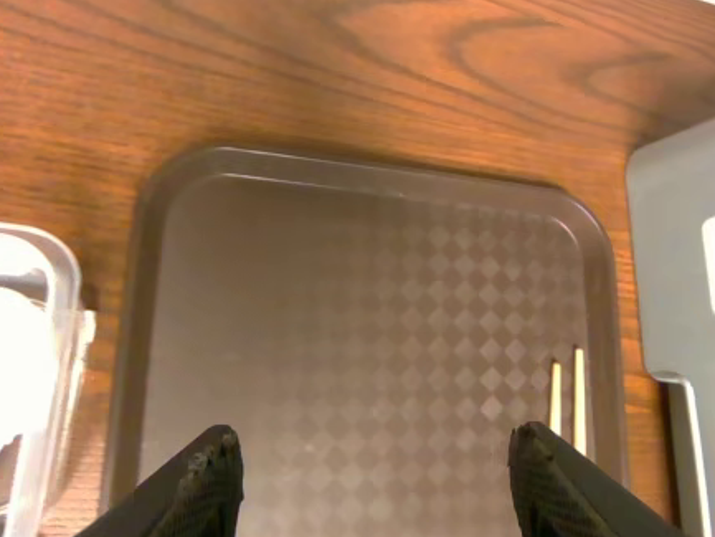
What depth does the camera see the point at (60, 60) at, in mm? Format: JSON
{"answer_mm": 294}
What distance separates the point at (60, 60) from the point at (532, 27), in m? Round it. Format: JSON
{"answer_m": 0.32}
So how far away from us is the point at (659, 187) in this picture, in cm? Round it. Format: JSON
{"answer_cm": 36}
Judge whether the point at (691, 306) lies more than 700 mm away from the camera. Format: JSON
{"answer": false}
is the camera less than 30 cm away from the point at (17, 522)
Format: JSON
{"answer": true}
